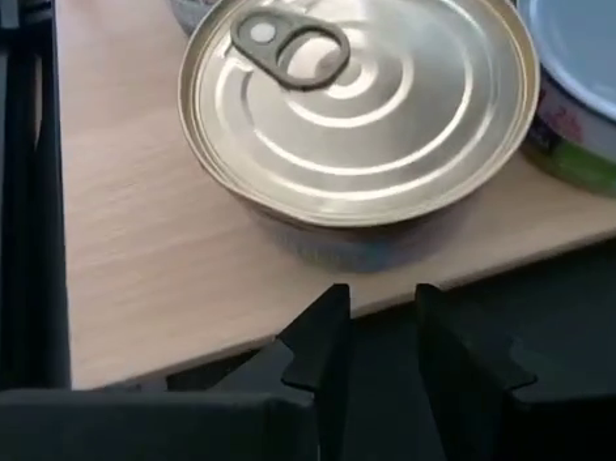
Quick check: how far is the gold-toned lid at pixel 359,106 from the spot at pixel 122,152? Round it. Tell me briefly. Around 10 centimeters, point to point.
Depth comparison between the spot at pixel 107,30 and the gold-toned lid at pixel 359,106: which is farther? Tell me briefly. It's the spot at pixel 107,30.
Which is farther out, the spot at pixel 122,152 or the spot at pixel 237,82? Tell me briefly. It would be the spot at pixel 122,152.
